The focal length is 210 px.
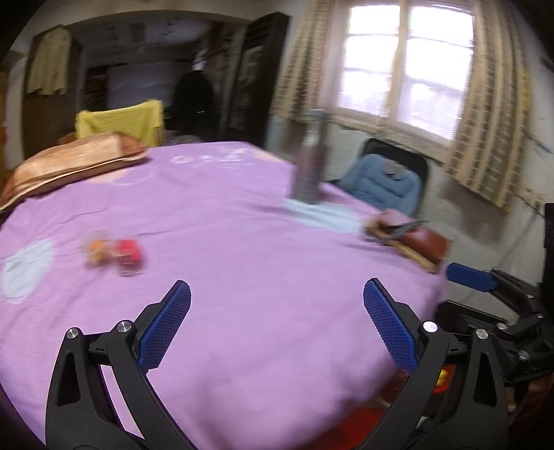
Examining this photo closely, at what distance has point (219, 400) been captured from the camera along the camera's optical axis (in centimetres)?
12.2

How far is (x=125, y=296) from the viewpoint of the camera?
7.53 inches

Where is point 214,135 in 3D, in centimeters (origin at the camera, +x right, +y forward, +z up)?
(-80.7, 247.4, 108.6)

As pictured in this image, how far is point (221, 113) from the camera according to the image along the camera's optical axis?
222.9 centimetres

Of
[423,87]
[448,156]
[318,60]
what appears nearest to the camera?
[448,156]

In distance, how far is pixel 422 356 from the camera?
4.8cm

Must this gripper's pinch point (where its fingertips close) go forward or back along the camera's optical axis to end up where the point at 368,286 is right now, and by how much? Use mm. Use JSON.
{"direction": "back", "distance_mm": 24}

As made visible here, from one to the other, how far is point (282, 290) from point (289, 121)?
1730 mm

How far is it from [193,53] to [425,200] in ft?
15.53

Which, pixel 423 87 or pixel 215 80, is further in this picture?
pixel 215 80

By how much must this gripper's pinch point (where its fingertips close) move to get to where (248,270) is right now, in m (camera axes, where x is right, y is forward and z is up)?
(-0.038, 0.141, -0.029)

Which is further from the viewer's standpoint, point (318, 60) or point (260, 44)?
point (260, 44)

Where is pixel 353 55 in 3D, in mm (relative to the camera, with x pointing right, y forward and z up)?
(568, 1179, 1256)

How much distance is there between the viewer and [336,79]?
133.4 centimetres

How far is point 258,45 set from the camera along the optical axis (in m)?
1.49

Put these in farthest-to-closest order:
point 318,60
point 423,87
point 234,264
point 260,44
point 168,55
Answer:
1. point 168,55
2. point 260,44
3. point 318,60
4. point 423,87
5. point 234,264

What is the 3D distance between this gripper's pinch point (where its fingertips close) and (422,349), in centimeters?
9.4

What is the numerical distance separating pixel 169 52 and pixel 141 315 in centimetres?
532.6

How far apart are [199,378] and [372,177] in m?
1.18

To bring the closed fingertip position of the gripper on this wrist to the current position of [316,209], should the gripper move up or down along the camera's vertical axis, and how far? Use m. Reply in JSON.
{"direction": "up", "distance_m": 0.061}

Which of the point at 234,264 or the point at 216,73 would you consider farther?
the point at 216,73

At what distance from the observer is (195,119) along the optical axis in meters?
2.22

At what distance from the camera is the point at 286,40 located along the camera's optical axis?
142.0cm

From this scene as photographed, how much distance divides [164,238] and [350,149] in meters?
1.29

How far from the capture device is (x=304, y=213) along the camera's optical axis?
1.379 ft

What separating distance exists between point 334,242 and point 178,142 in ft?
8.89

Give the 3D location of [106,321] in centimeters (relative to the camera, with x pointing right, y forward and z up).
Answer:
(-18.4, 15.5, -10.7)
